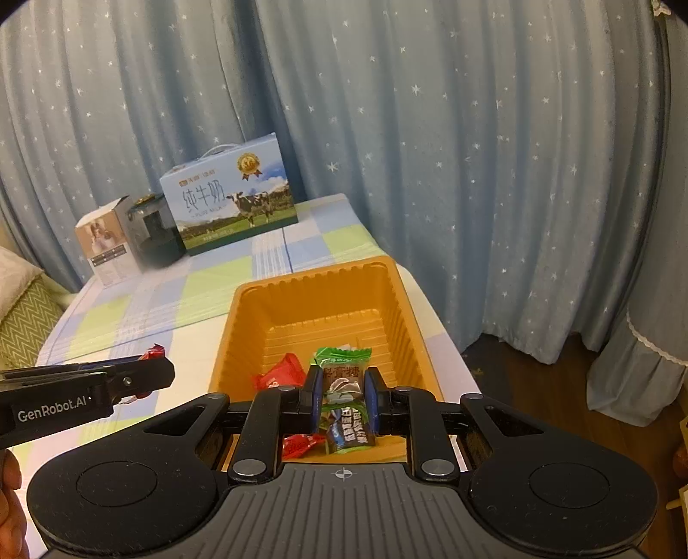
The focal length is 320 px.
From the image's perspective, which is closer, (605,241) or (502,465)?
(502,465)

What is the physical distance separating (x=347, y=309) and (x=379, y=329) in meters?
0.056

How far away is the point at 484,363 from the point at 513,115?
3.065ft

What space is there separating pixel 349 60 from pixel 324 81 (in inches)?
3.44

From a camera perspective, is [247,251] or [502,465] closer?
[502,465]

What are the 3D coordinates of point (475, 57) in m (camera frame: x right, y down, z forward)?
(0.351, -0.630, 0.620)

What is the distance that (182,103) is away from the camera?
77.5 cm

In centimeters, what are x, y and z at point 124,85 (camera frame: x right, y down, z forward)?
(-68.3, -66.7, 67.5)

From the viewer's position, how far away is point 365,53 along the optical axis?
633 mm

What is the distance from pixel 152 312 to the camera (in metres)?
0.551

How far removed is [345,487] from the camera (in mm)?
52

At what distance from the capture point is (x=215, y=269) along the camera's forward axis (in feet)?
2.072

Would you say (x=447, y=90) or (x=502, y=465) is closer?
(x=502, y=465)

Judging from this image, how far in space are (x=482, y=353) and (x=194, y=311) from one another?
1.136 meters

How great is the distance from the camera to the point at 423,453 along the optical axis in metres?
0.062

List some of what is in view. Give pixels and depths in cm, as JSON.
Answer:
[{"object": "green-and-brown candy packet", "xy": [342, 378], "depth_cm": 13.8}]

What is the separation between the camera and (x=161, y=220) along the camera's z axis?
26.22 inches

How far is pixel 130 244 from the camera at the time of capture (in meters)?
0.659
